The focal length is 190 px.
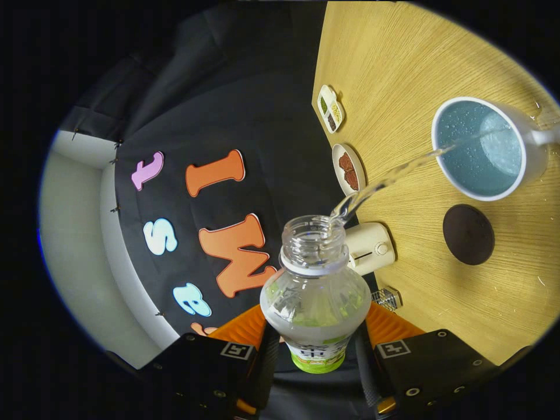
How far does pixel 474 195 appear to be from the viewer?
6.6 cm

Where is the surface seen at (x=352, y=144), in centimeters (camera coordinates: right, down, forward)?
(17.6, -19.4, 43.2)

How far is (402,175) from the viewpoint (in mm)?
267

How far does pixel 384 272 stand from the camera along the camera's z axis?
0.444 m

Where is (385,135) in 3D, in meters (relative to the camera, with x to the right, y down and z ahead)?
(0.177, -0.155, 0.275)

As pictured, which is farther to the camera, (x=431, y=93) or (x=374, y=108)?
(x=374, y=108)

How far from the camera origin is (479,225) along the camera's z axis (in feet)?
0.389

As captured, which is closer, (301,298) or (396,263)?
(301,298)

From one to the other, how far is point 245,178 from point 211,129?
1.124 feet

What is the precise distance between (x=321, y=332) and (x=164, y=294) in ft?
3.407

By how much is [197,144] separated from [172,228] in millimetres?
438

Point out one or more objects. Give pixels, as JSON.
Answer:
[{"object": "white cup", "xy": [534, 158]}, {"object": "clear bottle", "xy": [315, 291]}]

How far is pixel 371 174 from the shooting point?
38.8 centimetres

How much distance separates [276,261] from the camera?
685mm

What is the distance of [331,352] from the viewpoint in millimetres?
94

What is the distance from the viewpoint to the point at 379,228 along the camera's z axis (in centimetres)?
36.8

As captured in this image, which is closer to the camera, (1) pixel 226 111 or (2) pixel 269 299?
(2) pixel 269 299

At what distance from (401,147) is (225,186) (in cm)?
63.3
